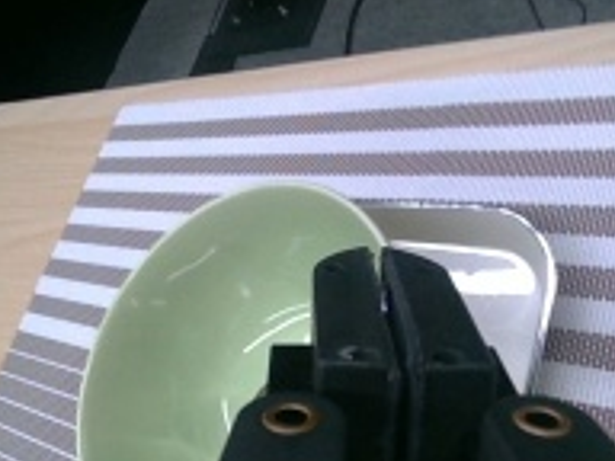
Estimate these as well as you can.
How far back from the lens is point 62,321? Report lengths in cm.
About 37.1 centimetres from the camera.
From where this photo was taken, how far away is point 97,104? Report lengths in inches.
The camera is 18.0 inches from point 97,104.
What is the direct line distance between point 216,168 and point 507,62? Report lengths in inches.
Best guess: 6.0 inches.
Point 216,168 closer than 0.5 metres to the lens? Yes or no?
Yes
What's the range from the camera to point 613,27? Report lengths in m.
It's 0.267 metres away.
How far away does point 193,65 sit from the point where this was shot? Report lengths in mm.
The depth is 1565 millimetres.
